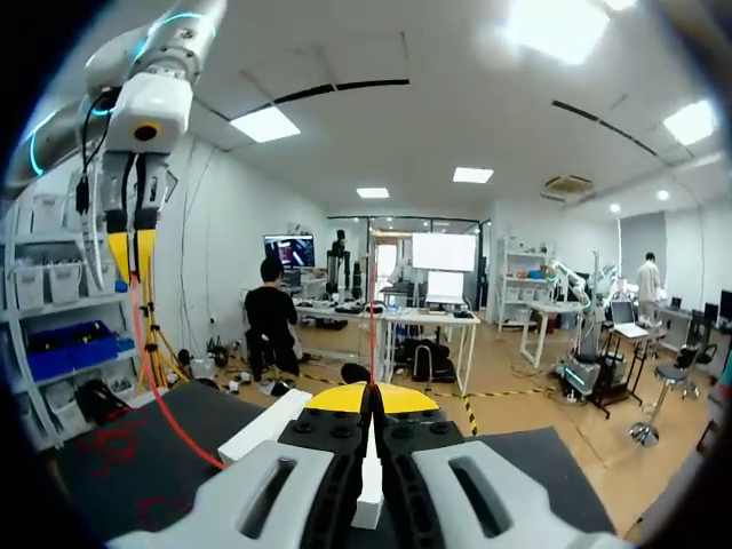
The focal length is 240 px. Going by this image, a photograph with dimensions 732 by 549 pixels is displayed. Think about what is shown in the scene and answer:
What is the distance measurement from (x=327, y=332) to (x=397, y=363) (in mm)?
1646

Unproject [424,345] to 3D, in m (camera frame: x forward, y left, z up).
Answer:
(1.423, -0.324, -0.405)

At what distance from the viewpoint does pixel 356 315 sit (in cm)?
201.2

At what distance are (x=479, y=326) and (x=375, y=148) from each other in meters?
3.658

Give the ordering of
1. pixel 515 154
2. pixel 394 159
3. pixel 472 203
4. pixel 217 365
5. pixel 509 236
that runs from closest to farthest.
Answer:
pixel 217 365
pixel 515 154
pixel 394 159
pixel 509 236
pixel 472 203

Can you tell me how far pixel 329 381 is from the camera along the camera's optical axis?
2.231m

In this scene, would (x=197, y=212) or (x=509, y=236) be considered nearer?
(x=197, y=212)

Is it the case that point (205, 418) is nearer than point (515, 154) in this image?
Yes

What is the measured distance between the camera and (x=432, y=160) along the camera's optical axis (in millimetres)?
3019

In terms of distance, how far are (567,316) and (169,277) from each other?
21.041ft

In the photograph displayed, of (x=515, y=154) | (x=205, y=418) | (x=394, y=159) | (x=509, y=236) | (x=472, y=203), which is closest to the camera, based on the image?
(x=205, y=418)

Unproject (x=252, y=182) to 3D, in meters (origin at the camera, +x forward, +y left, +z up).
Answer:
(3.127, 1.824, 1.484)

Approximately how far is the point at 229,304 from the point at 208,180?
166.6 cm

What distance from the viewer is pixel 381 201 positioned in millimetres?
5287

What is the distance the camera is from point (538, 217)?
4003 millimetres

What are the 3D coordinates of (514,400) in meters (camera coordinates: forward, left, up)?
(1.745, -1.313, -1.118)

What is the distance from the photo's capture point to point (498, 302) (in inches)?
173.08

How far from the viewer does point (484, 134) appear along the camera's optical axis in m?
2.084

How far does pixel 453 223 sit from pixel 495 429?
486.6 cm

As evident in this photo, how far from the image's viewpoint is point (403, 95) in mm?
1631

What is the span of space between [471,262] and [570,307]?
1.746 meters

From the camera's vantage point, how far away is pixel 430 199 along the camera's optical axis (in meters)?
4.935

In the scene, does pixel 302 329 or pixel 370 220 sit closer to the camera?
pixel 302 329
